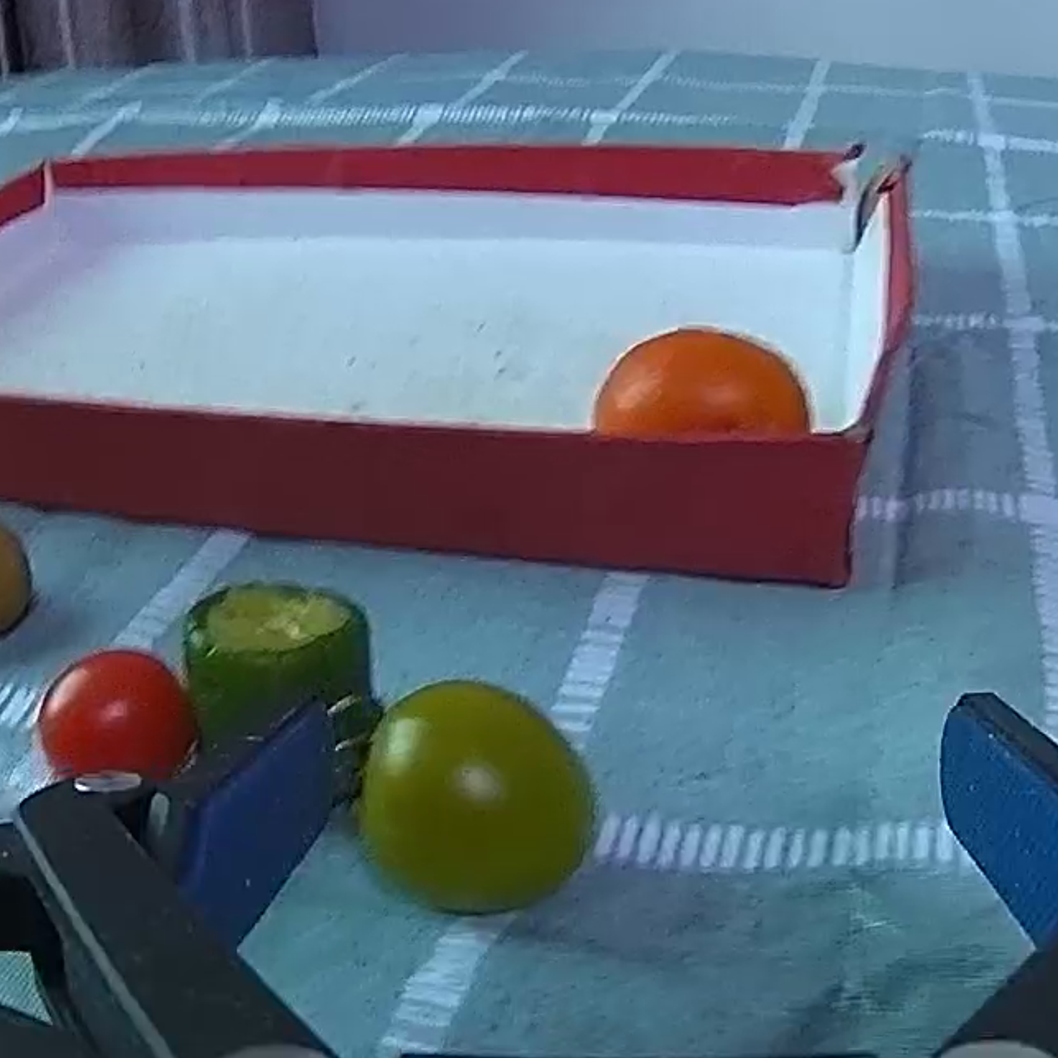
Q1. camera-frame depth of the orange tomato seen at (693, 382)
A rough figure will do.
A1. about 10 in

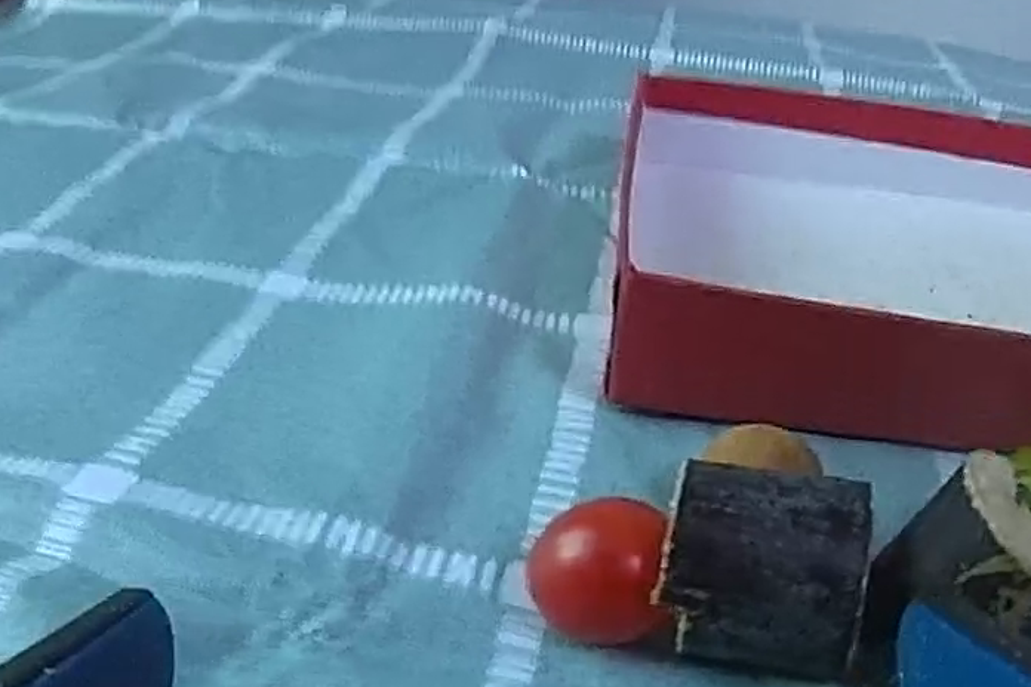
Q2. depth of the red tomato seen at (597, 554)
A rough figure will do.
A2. about 7 in

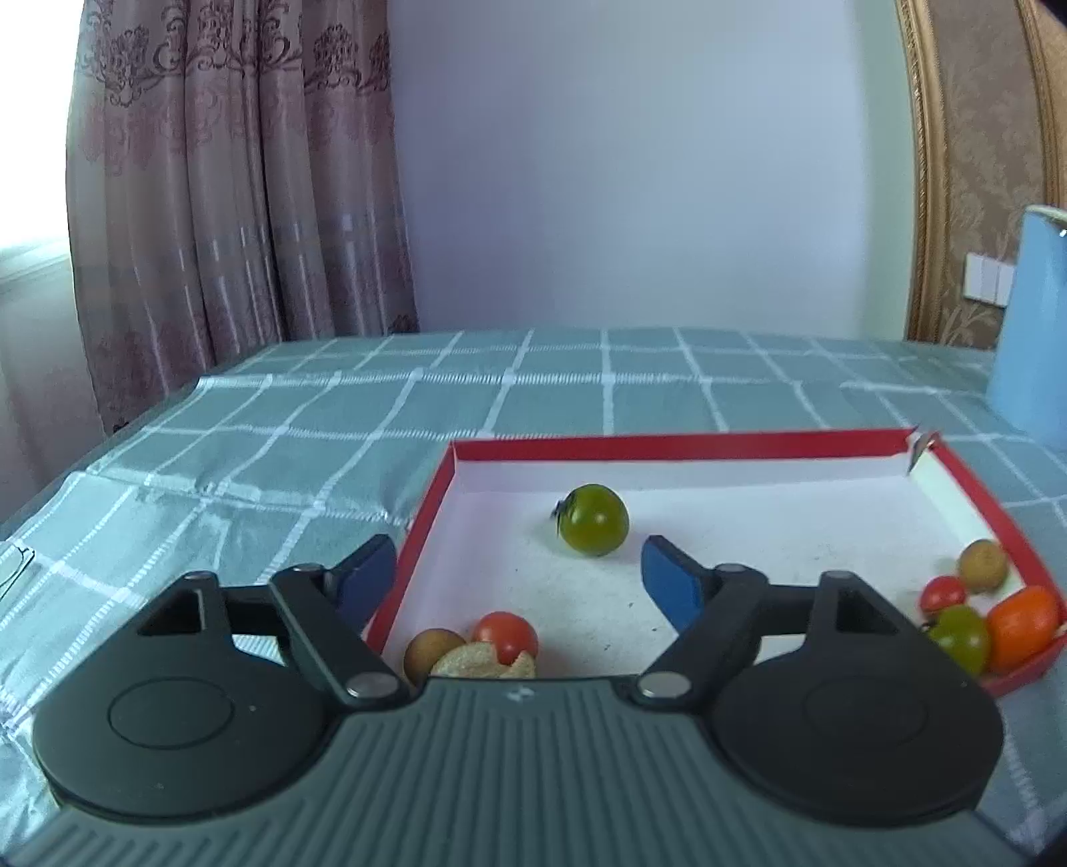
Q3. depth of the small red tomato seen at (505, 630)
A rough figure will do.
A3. about 7 in

